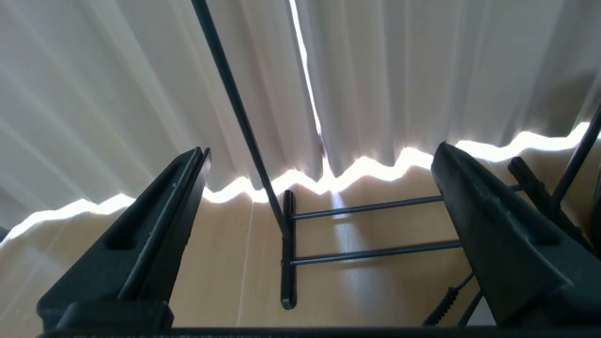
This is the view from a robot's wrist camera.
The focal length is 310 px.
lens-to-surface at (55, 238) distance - 49 inches.
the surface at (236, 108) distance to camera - 25 inches.
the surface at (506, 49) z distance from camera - 32 inches.
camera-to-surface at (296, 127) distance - 39 inches.
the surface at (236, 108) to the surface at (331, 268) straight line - 21 inches.
